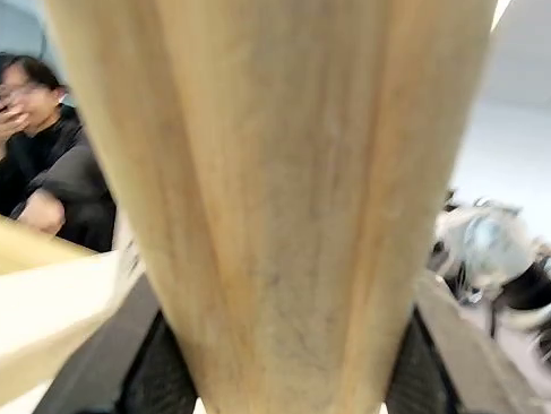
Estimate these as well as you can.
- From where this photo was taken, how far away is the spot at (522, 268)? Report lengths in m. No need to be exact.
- 0.31 meters
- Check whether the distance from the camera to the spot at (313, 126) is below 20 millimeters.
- No
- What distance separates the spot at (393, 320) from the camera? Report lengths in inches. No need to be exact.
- 2 inches
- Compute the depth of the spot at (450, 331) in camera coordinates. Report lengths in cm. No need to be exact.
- 6 centimeters
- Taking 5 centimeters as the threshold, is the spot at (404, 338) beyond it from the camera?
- Yes
